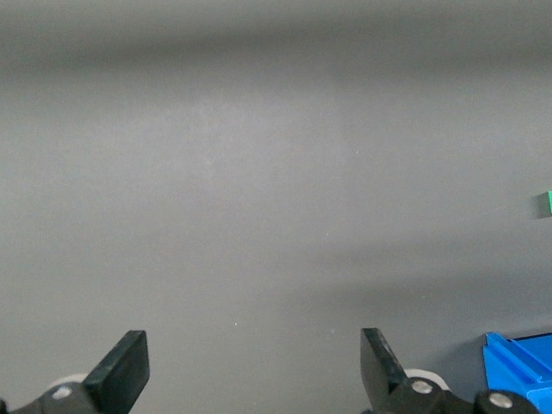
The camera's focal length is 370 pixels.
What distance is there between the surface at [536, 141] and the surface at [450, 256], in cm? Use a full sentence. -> The surface at [536, 141] and the surface at [450, 256] are 21.5 centimetres apart.
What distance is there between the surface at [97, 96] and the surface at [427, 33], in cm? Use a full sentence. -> The surface at [97, 96] and the surface at [427, 33] are 51.5 centimetres apart.
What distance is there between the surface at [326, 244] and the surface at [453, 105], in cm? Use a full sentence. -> The surface at [326, 244] and the surface at [453, 105] are 28.5 centimetres apart.
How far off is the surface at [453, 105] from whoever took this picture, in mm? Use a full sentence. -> From where the picture was taken, the surface at [453, 105] is about 551 millimetres away.
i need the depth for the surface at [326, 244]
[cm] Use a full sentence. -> Seen from the camera, the surface at [326, 244] lies at a depth of 57.5 centimetres.
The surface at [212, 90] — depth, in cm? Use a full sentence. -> The surface at [212, 90] appears at a camera distance of 56.6 centimetres.
